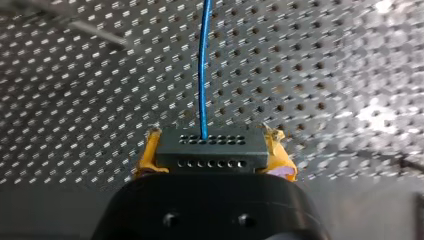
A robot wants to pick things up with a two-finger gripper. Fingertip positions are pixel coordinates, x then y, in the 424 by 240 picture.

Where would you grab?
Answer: [[98, 46], [106, 21]]

